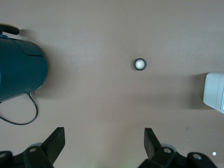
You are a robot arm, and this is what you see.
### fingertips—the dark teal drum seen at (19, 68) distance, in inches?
16.2 in.

